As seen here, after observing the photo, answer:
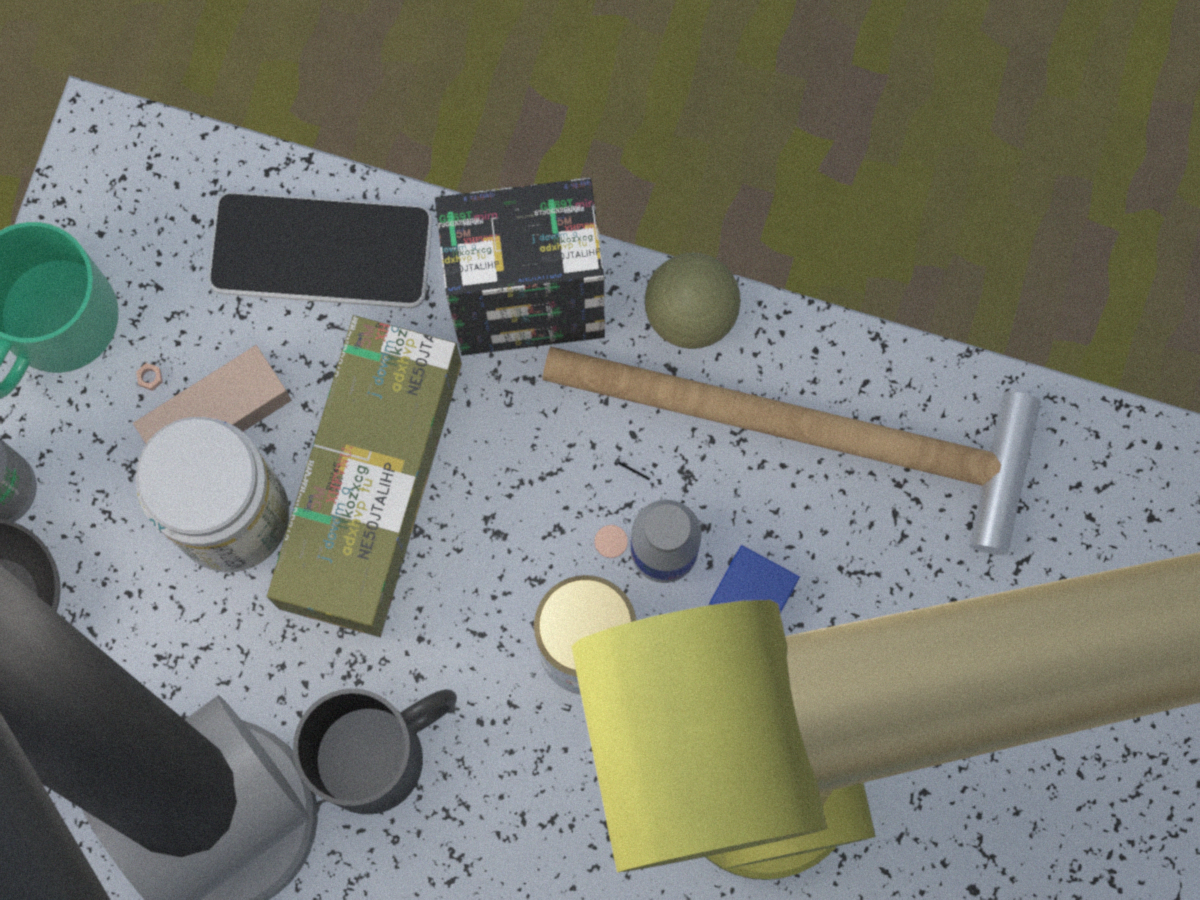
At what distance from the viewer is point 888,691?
1087mm

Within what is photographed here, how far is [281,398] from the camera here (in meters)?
1.70

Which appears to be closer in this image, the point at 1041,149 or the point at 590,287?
the point at 590,287

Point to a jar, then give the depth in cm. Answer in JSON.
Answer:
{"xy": [212, 494], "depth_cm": 155.5}

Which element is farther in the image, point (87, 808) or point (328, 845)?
point (328, 845)

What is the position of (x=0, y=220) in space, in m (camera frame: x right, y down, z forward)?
(-0.612, -0.234, 2.508)

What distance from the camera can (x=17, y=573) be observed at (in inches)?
66.72

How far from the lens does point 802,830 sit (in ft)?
3.42

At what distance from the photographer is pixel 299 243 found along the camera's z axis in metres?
1.74

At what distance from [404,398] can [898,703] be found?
2.110 feet

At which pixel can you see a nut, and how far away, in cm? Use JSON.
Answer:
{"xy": [146, 369], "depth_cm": 172.0}

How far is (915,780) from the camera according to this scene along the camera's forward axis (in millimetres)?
1668

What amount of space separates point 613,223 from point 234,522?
101.2 cm

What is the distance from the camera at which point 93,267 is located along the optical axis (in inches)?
65.39

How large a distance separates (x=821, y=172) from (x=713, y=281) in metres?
0.87

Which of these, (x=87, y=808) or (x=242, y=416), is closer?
(x=87, y=808)

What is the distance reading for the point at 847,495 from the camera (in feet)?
5.60

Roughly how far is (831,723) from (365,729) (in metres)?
0.66

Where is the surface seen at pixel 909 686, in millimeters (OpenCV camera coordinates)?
(138, 105, 1093)
